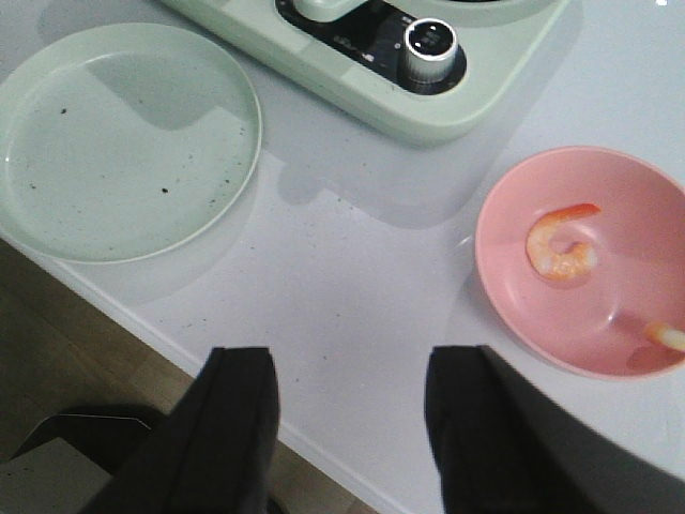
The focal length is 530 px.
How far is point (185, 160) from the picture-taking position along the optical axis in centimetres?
36.2

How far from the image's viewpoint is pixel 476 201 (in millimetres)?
363

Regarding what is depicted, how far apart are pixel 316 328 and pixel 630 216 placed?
206 mm

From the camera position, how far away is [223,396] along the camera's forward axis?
9.3 centimetres

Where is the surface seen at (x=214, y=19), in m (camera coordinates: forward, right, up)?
(0.356, -0.084, 0.151)

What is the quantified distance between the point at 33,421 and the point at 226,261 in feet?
3.079

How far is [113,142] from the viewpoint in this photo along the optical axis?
0.367 meters

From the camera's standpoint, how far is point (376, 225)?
35.5 centimetres

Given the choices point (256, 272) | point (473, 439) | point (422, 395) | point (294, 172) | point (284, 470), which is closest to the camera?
point (473, 439)

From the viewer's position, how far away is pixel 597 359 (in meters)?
0.299

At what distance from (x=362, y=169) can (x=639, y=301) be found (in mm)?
193

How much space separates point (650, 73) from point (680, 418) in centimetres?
25.1

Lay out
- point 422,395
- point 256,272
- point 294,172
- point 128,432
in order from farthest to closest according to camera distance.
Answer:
point 128,432, point 294,172, point 256,272, point 422,395

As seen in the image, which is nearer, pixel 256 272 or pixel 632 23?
pixel 256 272

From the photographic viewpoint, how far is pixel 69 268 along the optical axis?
337 millimetres

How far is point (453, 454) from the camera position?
8.8 centimetres

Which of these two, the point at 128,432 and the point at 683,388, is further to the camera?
the point at 128,432

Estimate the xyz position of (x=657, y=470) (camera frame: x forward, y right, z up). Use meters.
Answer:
(0.071, 0.042, -0.030)

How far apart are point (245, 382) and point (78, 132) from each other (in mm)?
335

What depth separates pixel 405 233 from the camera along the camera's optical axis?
0.353m

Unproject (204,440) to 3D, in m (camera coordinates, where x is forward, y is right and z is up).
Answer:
(0.082, -0.021, -0.030)

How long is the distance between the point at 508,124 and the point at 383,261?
0.141 meters

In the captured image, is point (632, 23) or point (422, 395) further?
point (632, 23)
